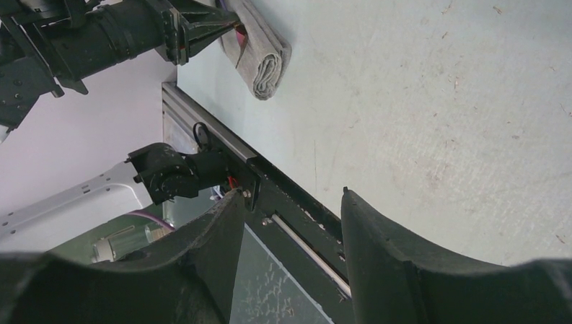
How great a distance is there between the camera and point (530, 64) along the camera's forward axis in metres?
0.200

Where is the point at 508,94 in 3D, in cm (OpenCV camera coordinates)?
(15.8, -4.8, 21.4)

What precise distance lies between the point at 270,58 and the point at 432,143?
0.206 meters

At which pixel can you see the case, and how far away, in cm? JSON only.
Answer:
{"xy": [265, 61], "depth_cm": 36.7}

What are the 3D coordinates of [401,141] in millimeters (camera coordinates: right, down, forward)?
(108, -19, 288)

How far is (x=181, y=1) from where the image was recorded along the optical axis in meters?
0.382

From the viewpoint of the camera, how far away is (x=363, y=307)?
102mm

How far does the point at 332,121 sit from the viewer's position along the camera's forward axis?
349 millimetres

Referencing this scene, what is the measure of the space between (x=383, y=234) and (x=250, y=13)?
374 mm

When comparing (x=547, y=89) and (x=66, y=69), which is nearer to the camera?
(x=547, y=89)

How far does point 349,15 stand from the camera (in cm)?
30.3

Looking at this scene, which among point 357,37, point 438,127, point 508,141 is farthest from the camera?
point 357,37

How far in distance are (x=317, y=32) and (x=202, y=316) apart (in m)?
0.319

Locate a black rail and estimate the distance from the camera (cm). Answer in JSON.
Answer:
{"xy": [297, 202], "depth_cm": 43.3}

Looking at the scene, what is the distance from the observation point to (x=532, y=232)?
0.220 metres

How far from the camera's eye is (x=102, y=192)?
42.8 cm

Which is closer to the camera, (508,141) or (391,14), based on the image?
(508,141)

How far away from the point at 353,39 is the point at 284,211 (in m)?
0.258

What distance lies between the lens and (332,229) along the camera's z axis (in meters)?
0.391
